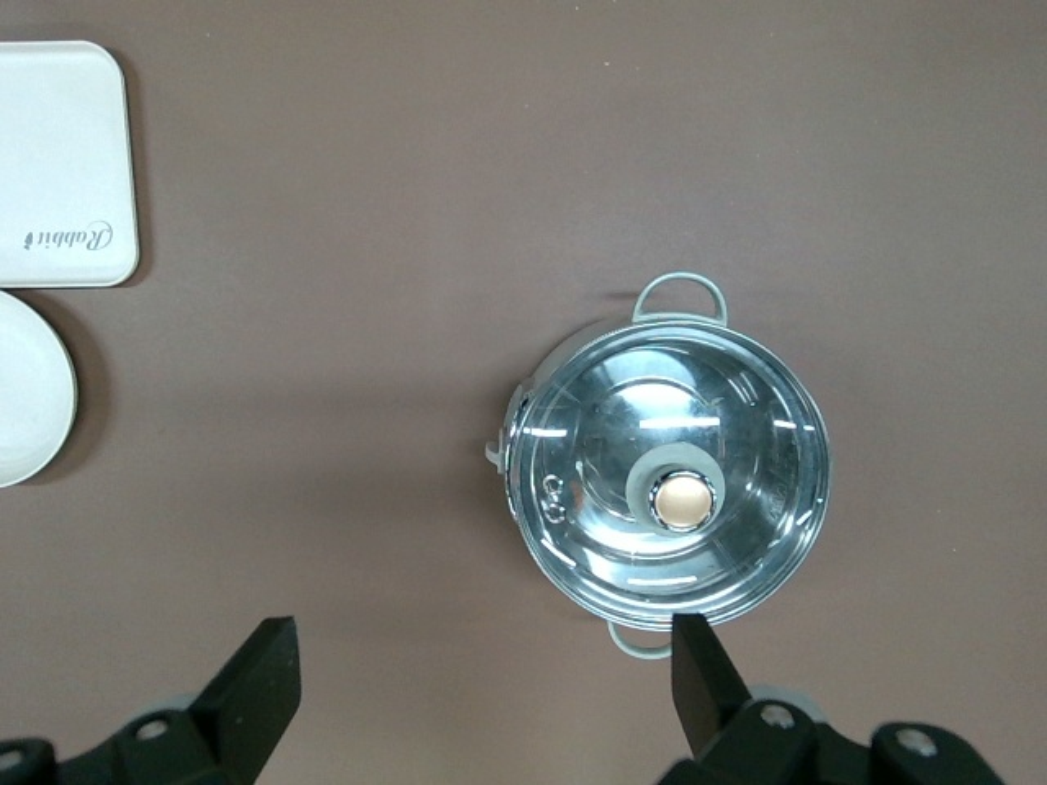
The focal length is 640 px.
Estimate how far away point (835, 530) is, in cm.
61.0
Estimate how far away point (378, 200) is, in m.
0.587
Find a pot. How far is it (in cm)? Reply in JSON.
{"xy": [669, 491], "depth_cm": 43.2}
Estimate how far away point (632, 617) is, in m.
0.492
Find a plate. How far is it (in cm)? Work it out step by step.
Pixel: (25, 393)
Edge pixels: (39, 316), (39, 471)
Size in the image = 471 − 316 = 155 px
Physical size ≈ 14.9 cm
Depth = focal length × physical size / size in the image = 640 × 14.9 / 155 = 61.5 cm
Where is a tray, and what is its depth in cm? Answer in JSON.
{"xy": [58, 165], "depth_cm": 58.9}
